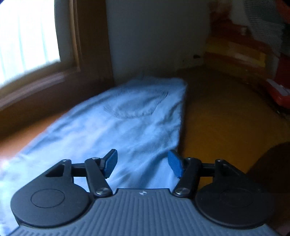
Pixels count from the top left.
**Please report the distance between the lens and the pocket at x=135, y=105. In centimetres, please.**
About 28.8 cm

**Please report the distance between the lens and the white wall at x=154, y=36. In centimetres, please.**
About 52.0 cm

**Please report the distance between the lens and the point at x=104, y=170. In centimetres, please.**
About 9.2 cm

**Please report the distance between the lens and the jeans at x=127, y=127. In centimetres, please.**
About 22.9 cm

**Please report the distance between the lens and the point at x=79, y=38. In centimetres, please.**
About 34.0 cm

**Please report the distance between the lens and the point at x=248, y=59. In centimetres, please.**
About 55.2 cm

